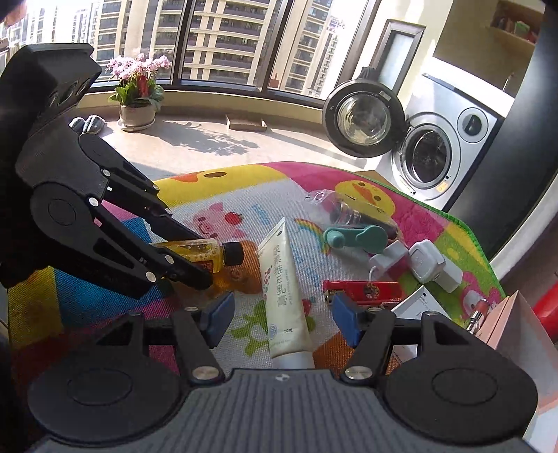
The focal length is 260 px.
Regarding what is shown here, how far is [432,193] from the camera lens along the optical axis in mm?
1222

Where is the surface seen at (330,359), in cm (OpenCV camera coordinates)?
(3.7, 9.8, 18.7)

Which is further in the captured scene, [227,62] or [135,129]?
[227,62]

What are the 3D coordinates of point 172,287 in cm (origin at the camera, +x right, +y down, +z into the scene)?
(-8.9, 4.2, 19.3)

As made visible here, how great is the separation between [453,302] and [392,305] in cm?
11.3

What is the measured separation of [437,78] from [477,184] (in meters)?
0.68

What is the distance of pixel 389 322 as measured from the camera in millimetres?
85

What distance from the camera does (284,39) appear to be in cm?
159.7

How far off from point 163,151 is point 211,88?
75.8 cm

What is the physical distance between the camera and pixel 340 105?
54.04 inches

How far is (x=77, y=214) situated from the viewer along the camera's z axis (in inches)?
4.29

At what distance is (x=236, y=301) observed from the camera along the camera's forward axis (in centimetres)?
20.2

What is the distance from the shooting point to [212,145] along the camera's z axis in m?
1.48

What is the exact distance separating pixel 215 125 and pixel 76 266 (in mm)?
1839

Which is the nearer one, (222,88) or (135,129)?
(135,129)

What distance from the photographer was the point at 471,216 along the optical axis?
3.310 feet

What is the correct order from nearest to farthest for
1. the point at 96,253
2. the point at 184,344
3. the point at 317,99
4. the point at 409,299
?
the point at 184,344 < the point at 96,253 < the point at 409,299 < the point at 317,99

